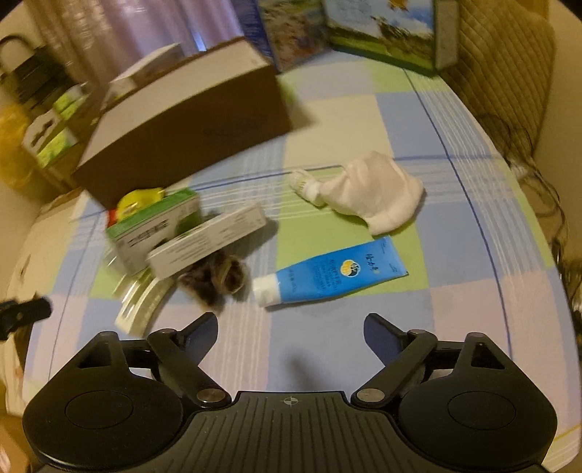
Depth of the spot at pixel x=345, y=198 from the viewer?
=> 255 millimetres
What's the 3D distance the blue tube @ x=331, y=276 to the spot at pixel x=322, y=123?
=> 257 millimetres
What's the camera depth reading for the blue tube @ x=331, y=276?
=> 246 millimetres
How long would a straight line from the spot at pixel x=345, y=198 to the spot at pixel x=510, y=285 be?
=> 191 millimetres
